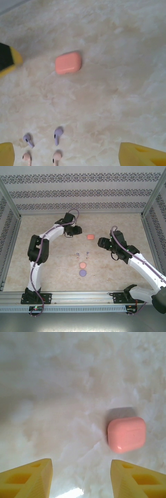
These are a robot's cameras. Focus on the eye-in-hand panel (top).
The fingertips would come level with the earbuds at column 58, row 135 after a forward move of 16 centimeters.
With respect to the fingers, the earbuds at column 58, row 135 are located on the left.
